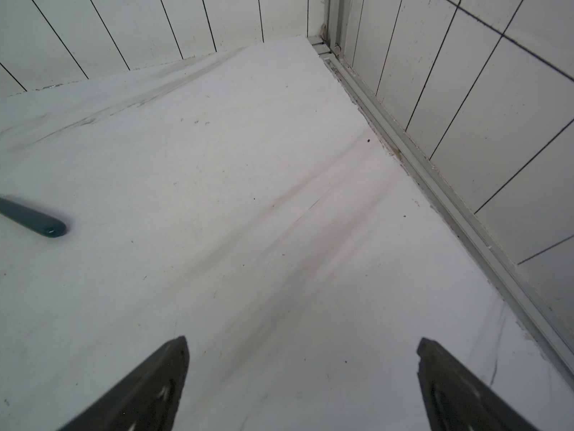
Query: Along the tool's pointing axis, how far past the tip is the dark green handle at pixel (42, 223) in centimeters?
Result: Roughly 11.1 centimeters
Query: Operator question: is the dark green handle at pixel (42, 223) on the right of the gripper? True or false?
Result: False
